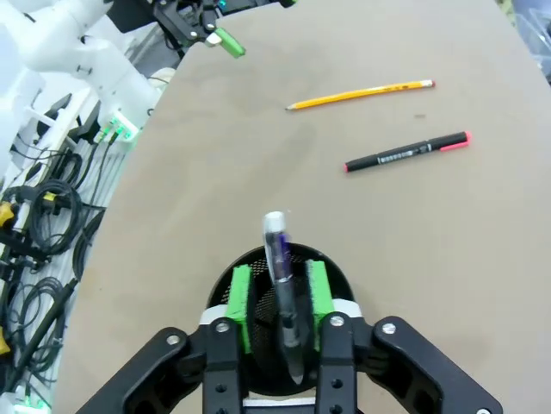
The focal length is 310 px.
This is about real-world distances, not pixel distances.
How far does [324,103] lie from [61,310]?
2.046 ft

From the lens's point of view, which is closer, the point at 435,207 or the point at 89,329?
the point at 435,207

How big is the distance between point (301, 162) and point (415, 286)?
0.17 m

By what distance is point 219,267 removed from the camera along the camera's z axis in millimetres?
292

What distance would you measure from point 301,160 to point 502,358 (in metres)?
0.26

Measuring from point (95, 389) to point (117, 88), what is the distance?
1.942 feet

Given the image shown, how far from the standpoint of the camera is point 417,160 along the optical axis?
275 millimetres

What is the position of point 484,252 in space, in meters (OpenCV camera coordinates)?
(0.169, 0.032, 0.214)

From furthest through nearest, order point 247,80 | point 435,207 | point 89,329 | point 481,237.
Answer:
point 247,80 → point 89,329 → point 435,207 → point 481,237

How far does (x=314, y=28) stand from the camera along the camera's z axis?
17.62 inches

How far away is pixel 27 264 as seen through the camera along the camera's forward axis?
0.63 m

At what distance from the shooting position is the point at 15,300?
0.60 m

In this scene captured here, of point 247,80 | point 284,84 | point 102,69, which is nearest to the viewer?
point 284,84

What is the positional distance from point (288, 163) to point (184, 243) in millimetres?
139

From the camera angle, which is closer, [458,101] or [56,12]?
[458,101]

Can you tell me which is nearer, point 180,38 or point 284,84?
point 180,38

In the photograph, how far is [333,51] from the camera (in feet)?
1.30

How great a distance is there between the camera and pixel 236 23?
0.56 m

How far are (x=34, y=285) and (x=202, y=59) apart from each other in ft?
2.15

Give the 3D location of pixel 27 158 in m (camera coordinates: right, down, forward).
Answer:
(-0.838, -0.184, 0.803)

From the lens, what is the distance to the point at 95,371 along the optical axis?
28.1 cm

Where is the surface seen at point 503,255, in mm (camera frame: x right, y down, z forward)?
(185, 35, 206)

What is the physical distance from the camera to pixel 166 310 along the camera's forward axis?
289mm
